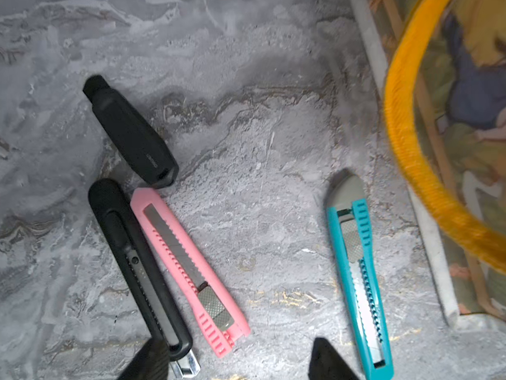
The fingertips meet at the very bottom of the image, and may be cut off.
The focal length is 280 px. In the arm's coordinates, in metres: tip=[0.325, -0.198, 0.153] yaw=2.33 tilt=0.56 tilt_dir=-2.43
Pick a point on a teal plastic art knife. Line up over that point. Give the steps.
Teal plastic art knife: pixel (349, 226)
Going straight down, the gripper lands at: (235, 277)
Error right in the image: about 0.090 m
Error up in the image: about 0.039 m
Image right, in the arm's axes = (cos(yaw), sin(yaw)) = (cos(2.33), sin(2.33)) = (-0.688, 0.725)
Image up, in the arm's axes = (-sin(yaw), cos(yaw)) = (-0.725, -0.688)
Move = error right * image right + error up * image up = 0.090 * (-0.688, 0.725) + 0.039 * (-0.725, -0.688) = (-0.090, 0.038) m
Target = tip + move = (0.325, -0.198) + (-0.090, 0.038) = (0.235, -0.160) m
Distance to move = sqrt((-0.090)^2 + 0.038^2) = 0.098 m
Already lined up (within 0.02 m)? 0.098 >= 0.02, so no
